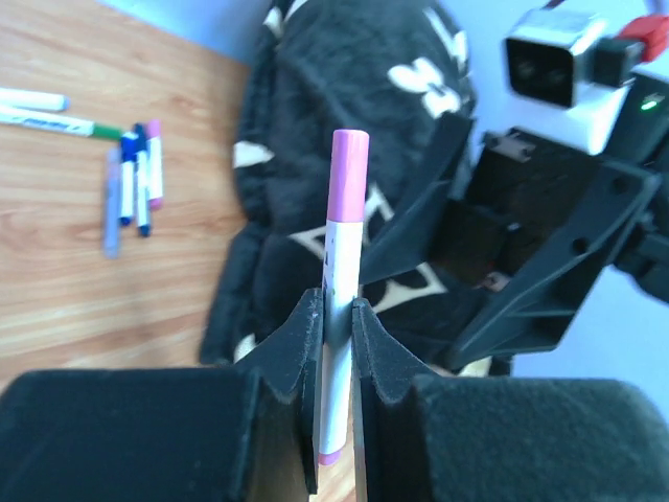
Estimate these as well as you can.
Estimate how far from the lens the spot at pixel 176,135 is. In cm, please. 47.4 cm
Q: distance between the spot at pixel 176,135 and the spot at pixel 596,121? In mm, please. 424 mm
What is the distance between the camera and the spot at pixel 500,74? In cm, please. 72.0 cm
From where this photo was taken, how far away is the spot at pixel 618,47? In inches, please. 7.4 in
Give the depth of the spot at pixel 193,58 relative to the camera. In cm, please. 60.3 cm
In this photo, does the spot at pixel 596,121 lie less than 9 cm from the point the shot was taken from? no
